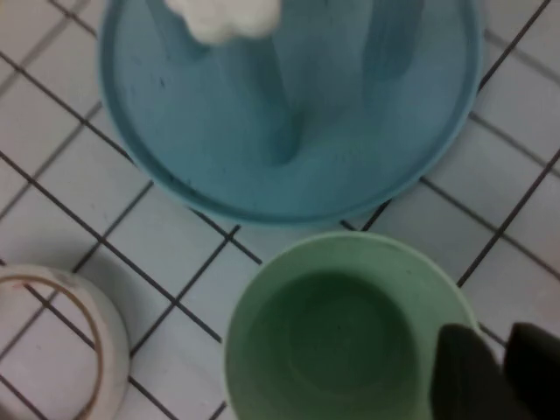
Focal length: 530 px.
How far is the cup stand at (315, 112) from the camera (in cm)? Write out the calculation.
True span: about 17.9 cm
Edges: (108, 112), (468, 112)
Span in pixels = 468 - 108 = 360 px
Depth = focal length * true span / span in pixels = 530 * 17.9 / 360 = 26.4 cm
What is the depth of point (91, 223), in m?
0.265
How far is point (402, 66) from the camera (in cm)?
26.3
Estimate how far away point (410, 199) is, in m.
0.258
